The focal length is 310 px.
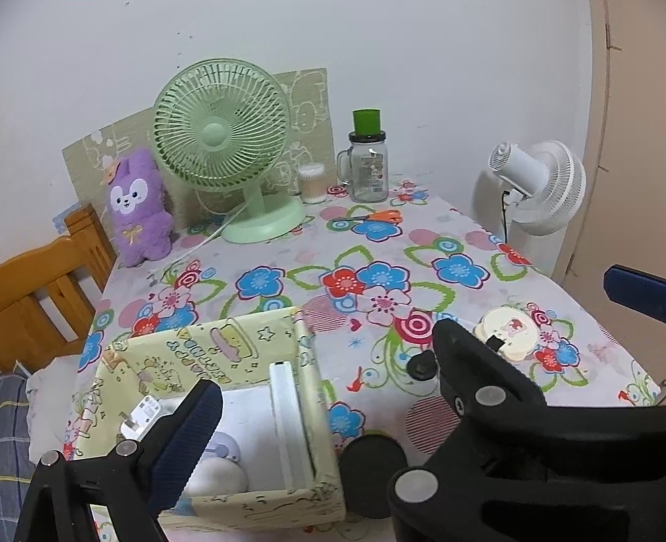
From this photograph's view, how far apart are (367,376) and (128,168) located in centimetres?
58.7

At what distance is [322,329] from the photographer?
1.183ft

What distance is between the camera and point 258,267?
0.483m

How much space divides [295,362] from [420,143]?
26.63 inches

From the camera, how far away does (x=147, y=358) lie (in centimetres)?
24.5

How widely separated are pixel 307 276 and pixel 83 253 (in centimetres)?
53.4

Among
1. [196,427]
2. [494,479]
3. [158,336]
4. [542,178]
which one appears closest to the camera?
[494,479]

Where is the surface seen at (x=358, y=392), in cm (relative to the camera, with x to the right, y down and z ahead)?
(2.4, 11.8, 28.7)

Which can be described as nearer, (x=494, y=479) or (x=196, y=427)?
(x=494, y=479)

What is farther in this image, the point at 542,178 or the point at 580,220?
the point at 580,220

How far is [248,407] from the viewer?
27.4 cm

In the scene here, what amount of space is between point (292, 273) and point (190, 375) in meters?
0.231

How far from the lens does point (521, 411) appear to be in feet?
0.165

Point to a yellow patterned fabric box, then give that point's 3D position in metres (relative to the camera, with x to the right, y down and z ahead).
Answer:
(208,347), at (-0.110, 0.065, 0.252)

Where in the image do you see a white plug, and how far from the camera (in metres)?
(142, 413), 0.215 metres

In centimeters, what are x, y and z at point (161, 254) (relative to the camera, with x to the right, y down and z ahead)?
(-33.9, -3.7, 55.0)

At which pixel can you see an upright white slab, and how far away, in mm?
(289,423), 216 mm

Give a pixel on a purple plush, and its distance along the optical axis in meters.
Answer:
(137, 205), 0.501 meters

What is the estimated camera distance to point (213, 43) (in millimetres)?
466

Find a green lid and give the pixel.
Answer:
(366, 122)

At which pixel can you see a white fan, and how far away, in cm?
(542, 185), 67.7 cm

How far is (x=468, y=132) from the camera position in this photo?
758 mm

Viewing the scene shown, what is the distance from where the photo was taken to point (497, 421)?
50mm
